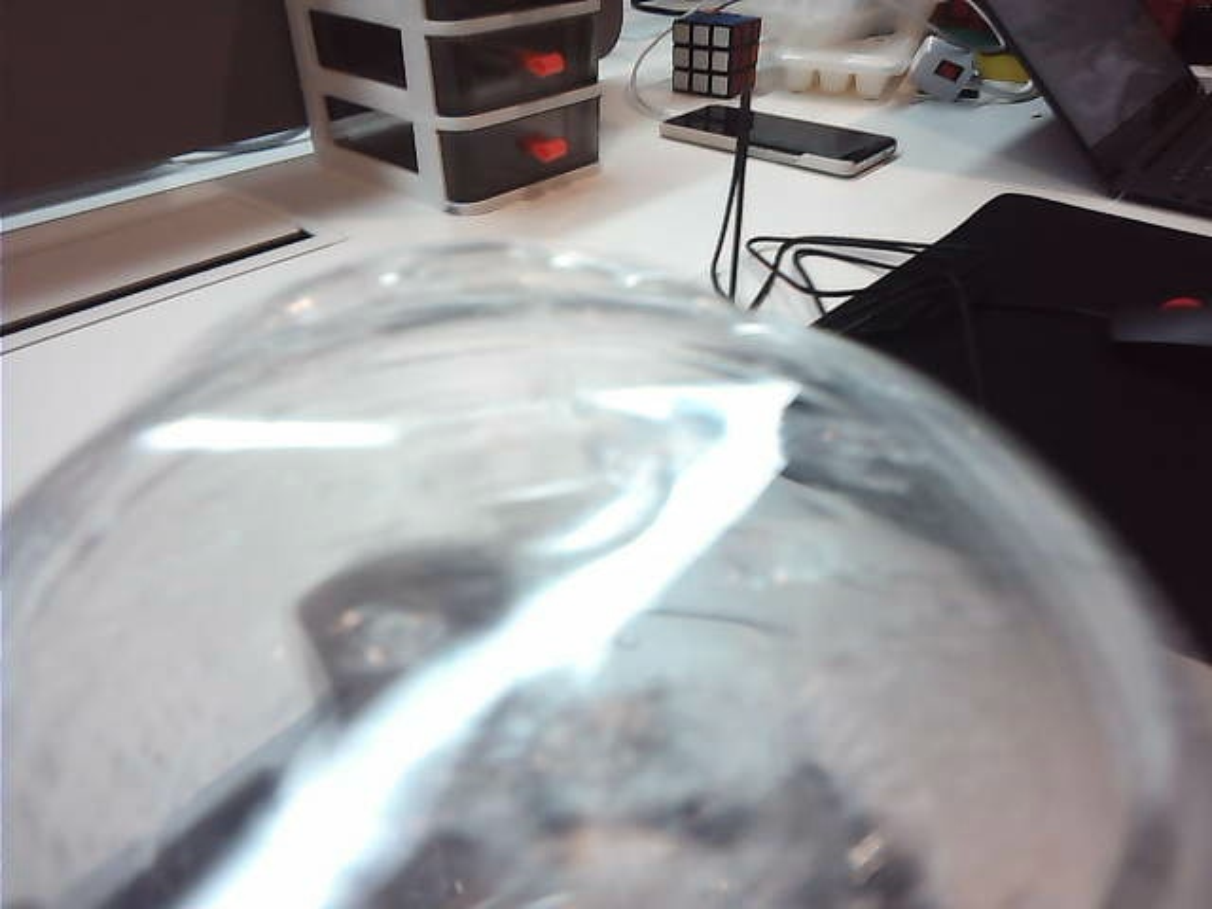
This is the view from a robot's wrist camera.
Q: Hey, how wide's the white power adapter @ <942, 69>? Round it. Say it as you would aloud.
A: Six centimetres
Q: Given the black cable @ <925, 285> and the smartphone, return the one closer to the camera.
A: The black cable
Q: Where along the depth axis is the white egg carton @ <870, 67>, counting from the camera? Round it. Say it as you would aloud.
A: Seventy-three centimetres
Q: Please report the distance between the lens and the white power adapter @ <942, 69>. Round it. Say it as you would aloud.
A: Seventy-three centimetres
